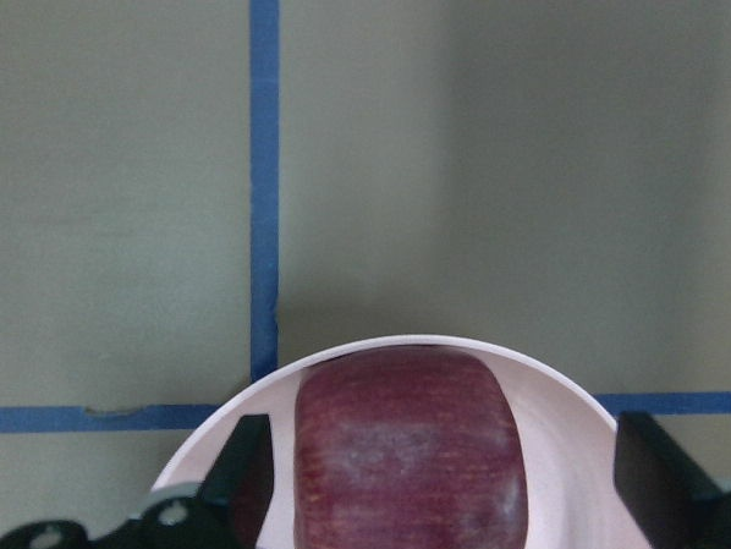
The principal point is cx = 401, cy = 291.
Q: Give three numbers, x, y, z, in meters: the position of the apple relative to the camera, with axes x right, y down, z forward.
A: (0.003, 0.049, 0.145)
